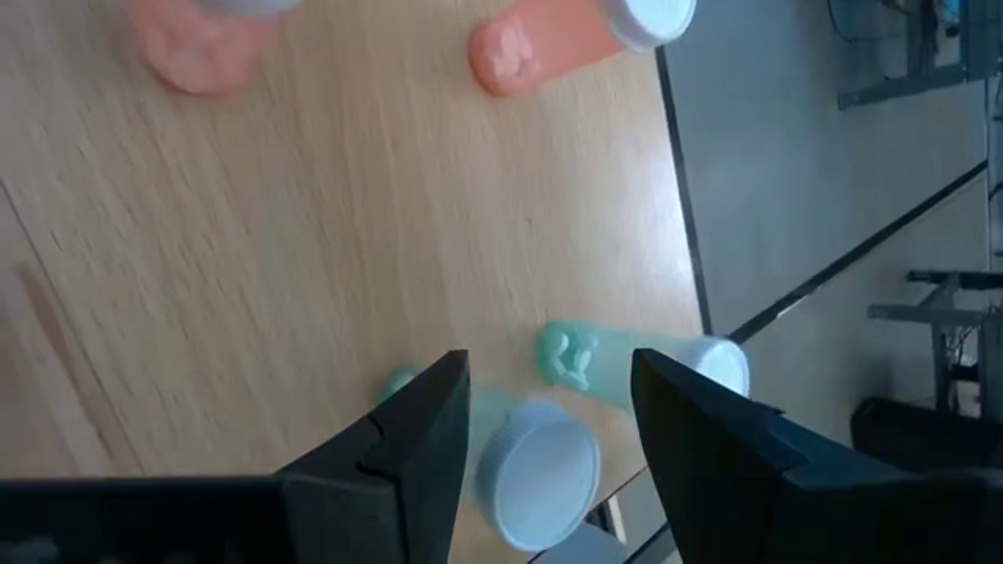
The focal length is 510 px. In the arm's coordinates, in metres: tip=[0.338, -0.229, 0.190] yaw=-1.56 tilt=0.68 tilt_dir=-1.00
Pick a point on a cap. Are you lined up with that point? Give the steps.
Cap: at (649, 22)
Going straight down, the gripper lands at: (441, 340)
Error right in the picture ≈ 0.014 m
Error up in the picture ≈ 0.073 m
Picture right, in the arm's axes = (cos(yaw), sin(yaw)) = (cos(-1.56), sin(-1.56)) = (0.011, -1.000)
Picture up, in the arm's axes = (-sin(yaw), cos(yaw)) = (1.000, 0.011)
Move = error right × picture right + error up × picture up = 0.014 × (0.011, -1.000) + 0.073 × (1.000, 0.011) = (0.073, -0.013) m
Target = tip + move = (0.338, -0.229) + (0.073, -0.013) = (0.411, -0.242) m
Distance to move = √(0.073² + (-0.013)²) = 0.074 m
Lined up (within 0.02 m)? 0.074 ≥ 0.02, so no
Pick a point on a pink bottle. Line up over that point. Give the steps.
Pink bottle: at (549, 36)
Going straight down, the gripper lands at: (441, 340)
Error right in the picture ≈ 0.011 m
Error up in the picture ≈ 0.081 m
Picture right, in the arm's axes = (cos(yaw), sin(yaw)) = (cos(-1.56), sin(-1.56)) = (0.011, -1.000)
Picture up, in the arm's axes = (-sin(yaw), cos(yaw)) = (1.000, 0.011)
Move = error right × picture right + error up × picture up = 0.011 × (0.011, -1.000) + 0.081 × (1.000, 0.011) = (0.081, -0.010) m
Target = tip + move = (0.338, -0.229) + (0.081, -0.010) = (0.419, -0.239) m
Distance to move = √(0.081² + (-0.010)²) = 0.082 m
Lined up before moving (within 0.02 m)? 0.082 ≥ 0.02, so no
